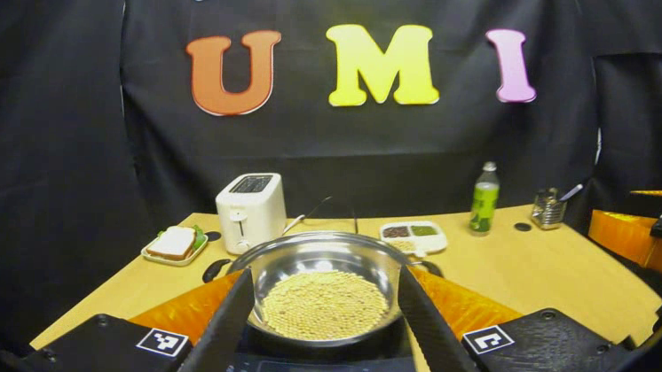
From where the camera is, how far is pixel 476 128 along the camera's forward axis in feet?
2.63

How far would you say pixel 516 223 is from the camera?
64.5 centimetres

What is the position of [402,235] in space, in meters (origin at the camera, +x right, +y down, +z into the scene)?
(0.174, 0.140, 0.674)

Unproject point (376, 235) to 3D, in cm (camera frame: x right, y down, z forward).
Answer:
(11.5, 14.4, 70.8)

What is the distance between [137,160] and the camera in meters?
0.83

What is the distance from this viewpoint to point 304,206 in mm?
889

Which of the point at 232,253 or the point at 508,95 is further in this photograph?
the point at 508,95

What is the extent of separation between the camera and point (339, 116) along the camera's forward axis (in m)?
0.81

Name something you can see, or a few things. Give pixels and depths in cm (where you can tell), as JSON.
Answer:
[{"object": "spoon", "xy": [573, 191], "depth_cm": 53.3}, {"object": "green bottle", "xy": [484, 197], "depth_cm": 58.9}, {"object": "steel pot", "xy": [324, 286]}, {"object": "white toaster", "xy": [250, 211], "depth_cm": 57.5}, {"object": "black induction cooktop", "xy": [319, 368]}, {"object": "wooden table", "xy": [546, 273], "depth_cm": 41.9}]

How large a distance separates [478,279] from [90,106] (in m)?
1.13

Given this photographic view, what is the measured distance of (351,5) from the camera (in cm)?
69.7

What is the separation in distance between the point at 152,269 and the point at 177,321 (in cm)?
56.4

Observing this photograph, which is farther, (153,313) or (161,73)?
(161,73)

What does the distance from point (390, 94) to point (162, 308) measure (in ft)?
2.73

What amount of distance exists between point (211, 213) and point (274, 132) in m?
0.40

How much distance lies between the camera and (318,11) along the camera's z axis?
0.70 m

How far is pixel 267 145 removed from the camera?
841mm

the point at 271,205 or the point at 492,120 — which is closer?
the point at 271,205
